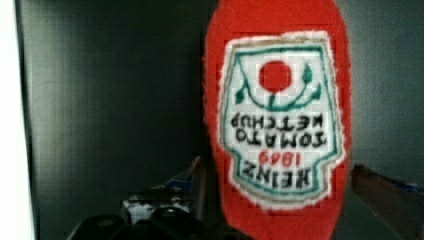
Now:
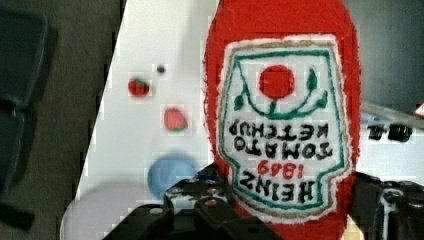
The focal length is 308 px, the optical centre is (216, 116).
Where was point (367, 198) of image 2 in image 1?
on the gripper
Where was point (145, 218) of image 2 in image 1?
on the gripper
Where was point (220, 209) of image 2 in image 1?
on the gripper
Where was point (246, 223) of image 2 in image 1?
on the gripper
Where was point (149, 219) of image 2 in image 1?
on the gripper
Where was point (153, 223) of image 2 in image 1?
on the gripper
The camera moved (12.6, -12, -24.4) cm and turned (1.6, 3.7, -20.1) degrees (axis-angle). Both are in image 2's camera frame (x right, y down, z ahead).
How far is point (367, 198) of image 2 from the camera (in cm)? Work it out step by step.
In image 1: it moves with the camera, so can't triangulate
Estimated depth ≈ 13.0 cm
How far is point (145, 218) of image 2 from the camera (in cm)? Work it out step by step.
In image 1: it moves with the camera, so can't triangulate
Estimated depth ≈ 9.8 cm
